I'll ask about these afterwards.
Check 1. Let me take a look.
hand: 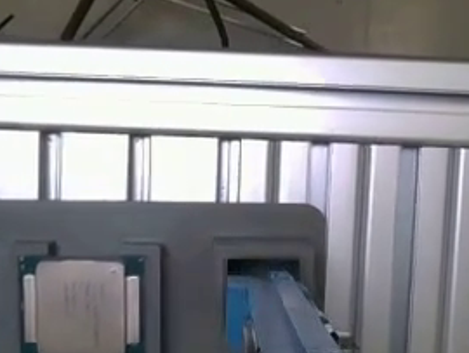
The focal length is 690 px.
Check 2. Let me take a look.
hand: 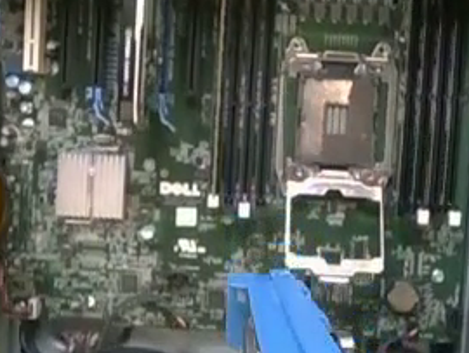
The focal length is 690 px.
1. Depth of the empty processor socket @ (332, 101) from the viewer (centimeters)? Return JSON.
{"answer_cm": 46.2}
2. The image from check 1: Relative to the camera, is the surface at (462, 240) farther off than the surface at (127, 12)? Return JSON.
{"answer": false}
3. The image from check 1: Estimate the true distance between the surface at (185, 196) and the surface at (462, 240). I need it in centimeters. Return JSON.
{"answer_cm": 12.8}
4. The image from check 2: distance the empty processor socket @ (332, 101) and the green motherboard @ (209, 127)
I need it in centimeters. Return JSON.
{"answer_cm": 8.3}
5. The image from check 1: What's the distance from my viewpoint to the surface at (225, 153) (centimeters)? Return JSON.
{"answer_cm": 31.2}
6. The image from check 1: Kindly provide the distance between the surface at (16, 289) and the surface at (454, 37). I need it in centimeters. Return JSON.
{"answer_cm": 100.2}
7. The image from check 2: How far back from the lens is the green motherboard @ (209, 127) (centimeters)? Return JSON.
{"answer_cm": 46.3}
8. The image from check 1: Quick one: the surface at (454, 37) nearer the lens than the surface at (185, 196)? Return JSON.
{"answer": false}
